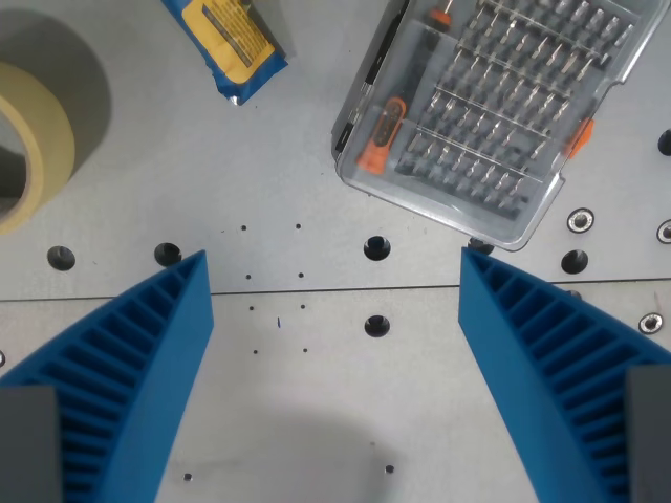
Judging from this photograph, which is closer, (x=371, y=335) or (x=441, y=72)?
(x=441, y=72)

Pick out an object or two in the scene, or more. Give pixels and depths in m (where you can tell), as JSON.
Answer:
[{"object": "clear screwdriver bit case", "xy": [492, 105]}, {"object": "blue bag", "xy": [226, 43], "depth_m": 0.343}]

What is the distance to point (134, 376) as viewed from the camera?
0.11 meters

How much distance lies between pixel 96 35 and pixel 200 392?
253 millimetres

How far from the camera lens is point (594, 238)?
1.389 feet

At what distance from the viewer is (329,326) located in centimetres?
44.8

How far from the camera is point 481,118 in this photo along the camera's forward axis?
372 millimetres

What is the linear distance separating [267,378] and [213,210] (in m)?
0.14

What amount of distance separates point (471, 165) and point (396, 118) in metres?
0.05

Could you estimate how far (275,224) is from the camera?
41.6cm

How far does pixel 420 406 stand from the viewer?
477 millimetres

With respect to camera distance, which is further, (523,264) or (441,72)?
(523,264)

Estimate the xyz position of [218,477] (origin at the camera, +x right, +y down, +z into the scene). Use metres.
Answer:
(-0.095, 0.173, 0.502)

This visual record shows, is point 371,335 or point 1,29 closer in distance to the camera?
point 1,29

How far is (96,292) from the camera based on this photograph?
1.425ft

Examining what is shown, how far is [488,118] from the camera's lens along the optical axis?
14.65 inches

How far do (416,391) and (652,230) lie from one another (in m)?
0.20

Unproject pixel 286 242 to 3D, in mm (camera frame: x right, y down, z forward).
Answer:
(-35, -11, 422)
